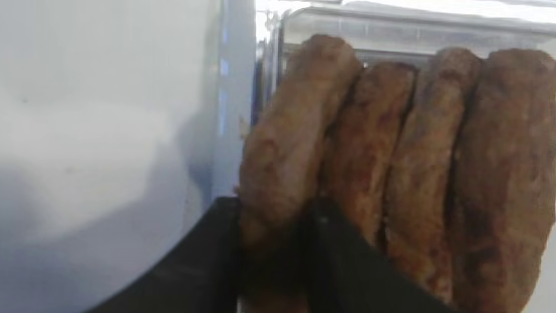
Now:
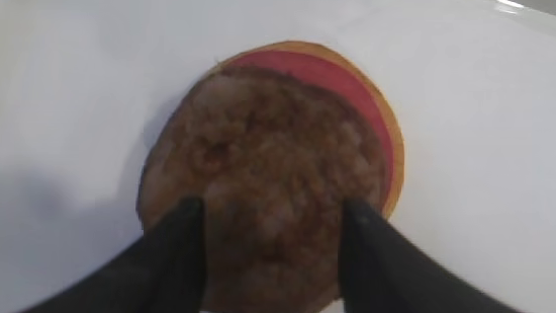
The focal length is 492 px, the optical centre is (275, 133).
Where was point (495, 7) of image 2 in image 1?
out of view
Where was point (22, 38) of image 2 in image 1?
out of view
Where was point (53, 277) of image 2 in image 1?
out of view
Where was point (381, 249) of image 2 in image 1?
on the gripper
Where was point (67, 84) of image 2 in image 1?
out of view
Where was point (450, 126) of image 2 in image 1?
out of view
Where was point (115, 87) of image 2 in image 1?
out of view
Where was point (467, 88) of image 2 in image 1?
out of view
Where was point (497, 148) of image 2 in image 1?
out of view
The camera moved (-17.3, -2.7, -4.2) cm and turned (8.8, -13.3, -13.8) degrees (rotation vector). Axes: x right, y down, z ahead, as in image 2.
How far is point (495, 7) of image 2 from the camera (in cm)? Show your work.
In image 1: out of view, so can't triangulate
Depth by eye ≈ 21.7 cm
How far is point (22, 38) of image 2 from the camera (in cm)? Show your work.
In image 1: out of view, so can't triangulate
Depth by eye ≈ 21.2 cm
